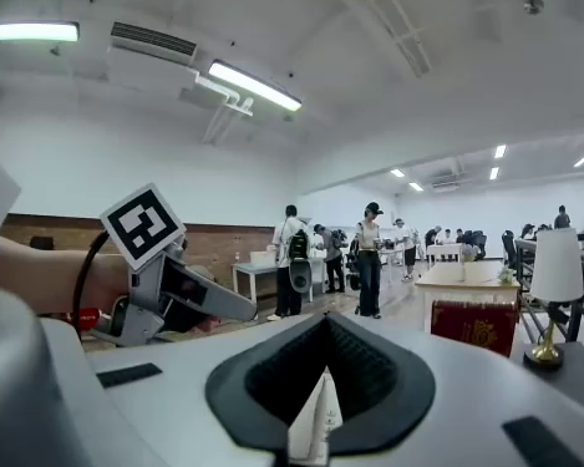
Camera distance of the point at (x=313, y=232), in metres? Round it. 4.3 metres
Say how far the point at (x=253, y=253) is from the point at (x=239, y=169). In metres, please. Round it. 1.6 metres
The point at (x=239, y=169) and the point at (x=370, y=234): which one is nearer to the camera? the point at (x=370, y=234)
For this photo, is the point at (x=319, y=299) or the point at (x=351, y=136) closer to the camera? the point at (x=351, y=136)
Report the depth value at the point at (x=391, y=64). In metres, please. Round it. 1.8 metres
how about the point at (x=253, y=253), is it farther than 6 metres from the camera no
